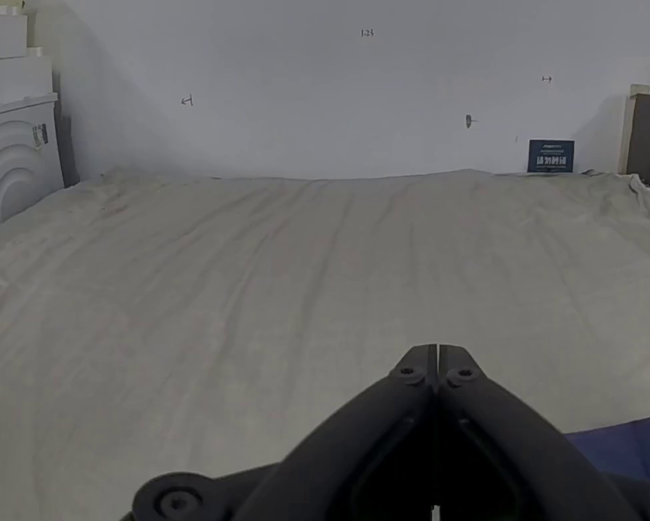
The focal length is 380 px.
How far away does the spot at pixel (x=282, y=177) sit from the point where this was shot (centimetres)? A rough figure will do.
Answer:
128 cm
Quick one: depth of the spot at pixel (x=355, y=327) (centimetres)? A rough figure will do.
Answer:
49 cm
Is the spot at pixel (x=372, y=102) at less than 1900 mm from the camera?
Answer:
yes
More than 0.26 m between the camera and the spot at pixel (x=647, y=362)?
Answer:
yes
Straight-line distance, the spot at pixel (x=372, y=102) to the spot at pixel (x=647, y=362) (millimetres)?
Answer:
1041 mm
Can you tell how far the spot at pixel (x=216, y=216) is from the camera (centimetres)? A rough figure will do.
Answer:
88 cm
